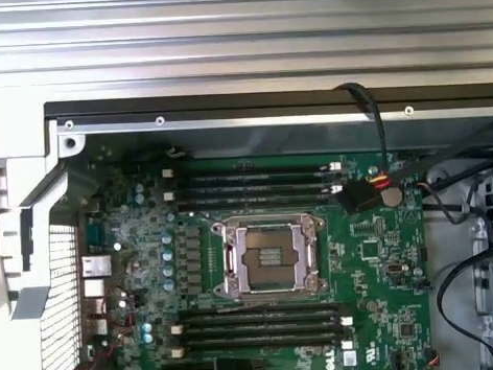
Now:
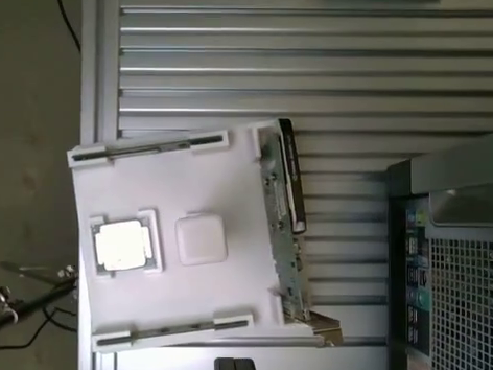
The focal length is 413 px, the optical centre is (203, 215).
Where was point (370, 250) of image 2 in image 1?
hidden
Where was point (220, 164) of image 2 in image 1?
out of view
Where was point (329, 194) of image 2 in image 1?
hidden
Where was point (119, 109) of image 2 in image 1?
out of view
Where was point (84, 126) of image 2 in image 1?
out of view
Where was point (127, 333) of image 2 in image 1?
out of view
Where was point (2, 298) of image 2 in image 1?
out of view
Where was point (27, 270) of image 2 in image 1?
out of view
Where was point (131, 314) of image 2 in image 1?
out of view
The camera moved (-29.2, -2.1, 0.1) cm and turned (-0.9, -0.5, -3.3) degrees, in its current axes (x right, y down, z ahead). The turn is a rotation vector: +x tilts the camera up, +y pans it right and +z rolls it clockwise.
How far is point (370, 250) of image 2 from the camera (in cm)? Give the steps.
Same point in image 1: hidden, so can't triangulate
Estimated depth: about 39.4 cm
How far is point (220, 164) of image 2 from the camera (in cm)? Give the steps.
Same point in image 1: out of view, so can't triangulate
Estimated depth: about 38.7 cm
